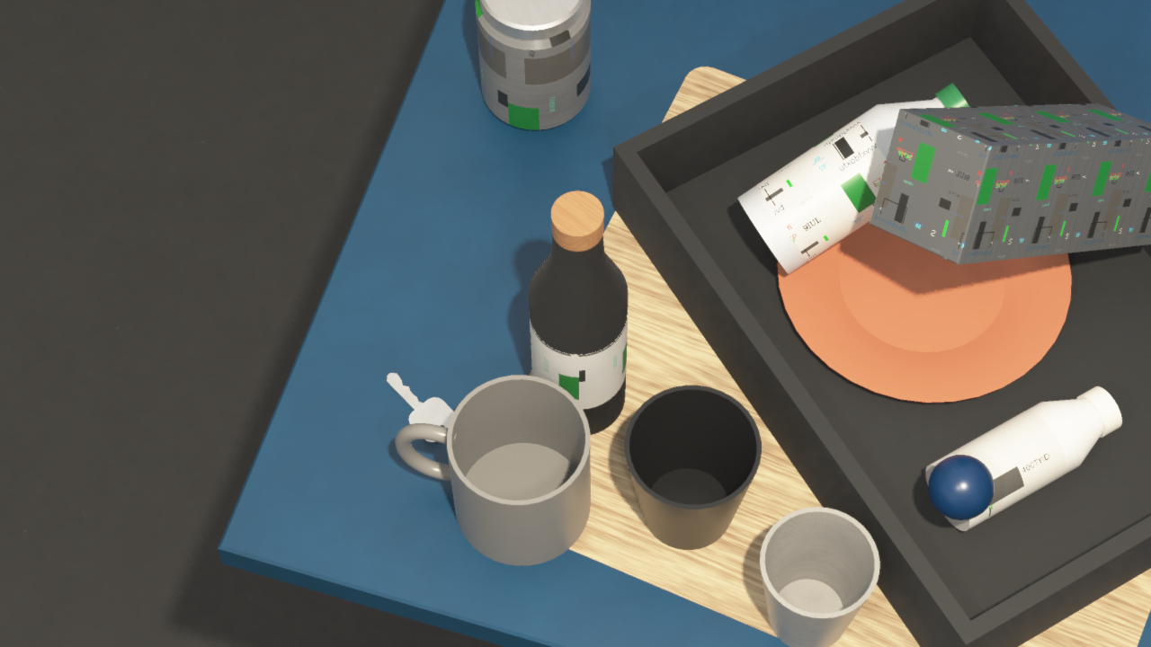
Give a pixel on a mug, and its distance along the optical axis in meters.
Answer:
(513, 462), 1.493 meters

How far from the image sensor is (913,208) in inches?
54.45

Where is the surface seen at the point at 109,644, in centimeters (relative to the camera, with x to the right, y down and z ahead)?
(-49.0, 33.8, 244.2)

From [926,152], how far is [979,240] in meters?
0.061

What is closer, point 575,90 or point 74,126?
point 575,90

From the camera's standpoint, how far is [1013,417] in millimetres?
1470

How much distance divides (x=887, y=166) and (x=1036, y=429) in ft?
0.647

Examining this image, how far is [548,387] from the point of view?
4.656 feet

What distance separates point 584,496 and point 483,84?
0.331 m

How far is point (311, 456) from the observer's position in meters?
1.500

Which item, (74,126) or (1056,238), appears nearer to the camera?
(1056,238)

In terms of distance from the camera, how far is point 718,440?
1.454m

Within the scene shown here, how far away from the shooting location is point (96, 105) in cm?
276.2

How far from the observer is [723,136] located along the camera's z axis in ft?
5.140

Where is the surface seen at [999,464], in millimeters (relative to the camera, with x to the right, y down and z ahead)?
(263, 87, 1440)

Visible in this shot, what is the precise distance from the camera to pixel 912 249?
156.2cm

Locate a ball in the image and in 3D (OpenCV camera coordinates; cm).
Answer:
(961, 487), at (23.1, 9.8, 139.3)

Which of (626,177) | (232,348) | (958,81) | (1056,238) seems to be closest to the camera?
(1056,238)

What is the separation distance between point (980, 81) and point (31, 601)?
128.7cm
